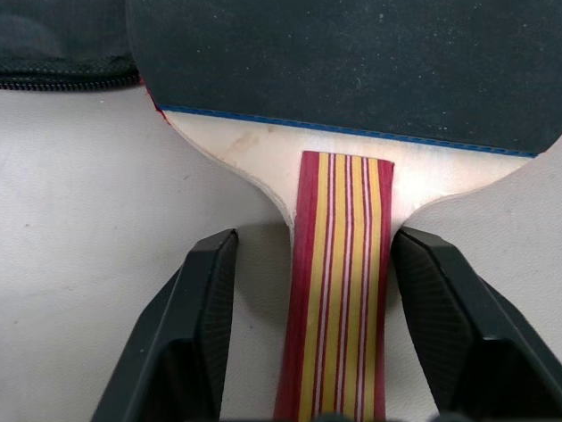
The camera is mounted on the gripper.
Does the point at (37, 104) or the point at (282, 63) sit farther from the camera? Answer: That's the point at (37, 104).
What's the depth of the point at (232, 23) in this frame? A rough figure will do. Answer: Close to 90 millimeters.
For this image, determine the depth of the point at (362, 144). A rough figure will do. Answer: It's about 97 millimeters away.
